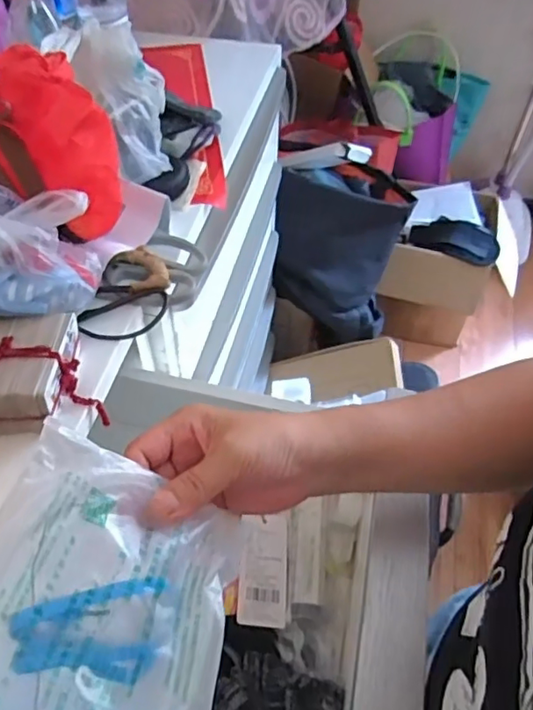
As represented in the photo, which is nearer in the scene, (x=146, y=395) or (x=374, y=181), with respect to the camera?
(x=146, y=395)

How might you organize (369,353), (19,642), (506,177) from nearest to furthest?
(19,642) → (369,353) → (506,177)

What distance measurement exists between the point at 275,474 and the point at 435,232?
4.421 ft

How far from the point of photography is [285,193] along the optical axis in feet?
3.867

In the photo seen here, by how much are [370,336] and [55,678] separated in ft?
3.969

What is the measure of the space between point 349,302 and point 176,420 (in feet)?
3.408

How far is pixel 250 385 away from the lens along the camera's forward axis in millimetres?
1304

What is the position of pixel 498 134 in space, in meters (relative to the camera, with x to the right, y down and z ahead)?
(0.718, -0.700, 1.807)

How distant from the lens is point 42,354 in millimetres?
448

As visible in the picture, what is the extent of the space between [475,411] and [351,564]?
235mm

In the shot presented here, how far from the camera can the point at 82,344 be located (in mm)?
529

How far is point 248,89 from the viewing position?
1.011 meters

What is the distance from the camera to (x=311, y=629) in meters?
0.516

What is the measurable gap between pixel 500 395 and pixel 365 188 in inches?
41.73

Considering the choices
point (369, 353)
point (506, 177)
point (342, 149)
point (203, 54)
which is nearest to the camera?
point (203, 54)

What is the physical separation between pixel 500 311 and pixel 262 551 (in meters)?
1.539

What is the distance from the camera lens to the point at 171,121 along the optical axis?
662 mm

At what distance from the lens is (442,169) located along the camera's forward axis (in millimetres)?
1837

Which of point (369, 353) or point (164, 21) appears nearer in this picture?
point (164, 21)

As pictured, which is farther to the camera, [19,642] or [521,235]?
[521,235]

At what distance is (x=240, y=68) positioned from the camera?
38.04 inches

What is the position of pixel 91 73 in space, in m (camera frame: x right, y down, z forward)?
(-0.172, -0.276, 0.538)

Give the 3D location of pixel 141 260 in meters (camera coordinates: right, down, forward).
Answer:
(-0.128, -0.098, 0.568)
